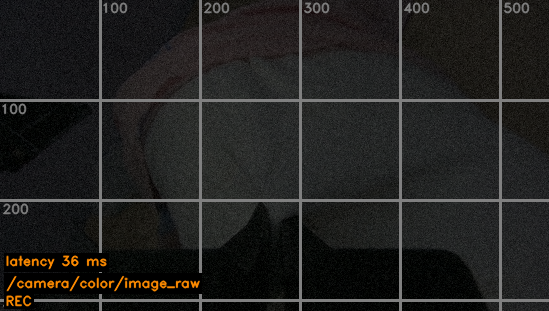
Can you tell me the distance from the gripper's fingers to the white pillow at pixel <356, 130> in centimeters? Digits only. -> 6.5
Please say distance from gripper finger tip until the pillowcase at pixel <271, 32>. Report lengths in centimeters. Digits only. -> 14.0
